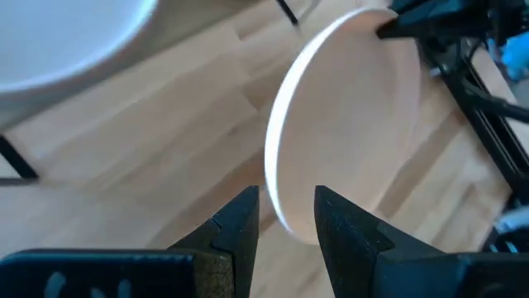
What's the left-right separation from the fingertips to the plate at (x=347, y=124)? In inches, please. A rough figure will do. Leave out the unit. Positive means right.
2
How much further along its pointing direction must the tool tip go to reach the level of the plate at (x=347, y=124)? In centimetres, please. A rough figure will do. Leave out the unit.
12
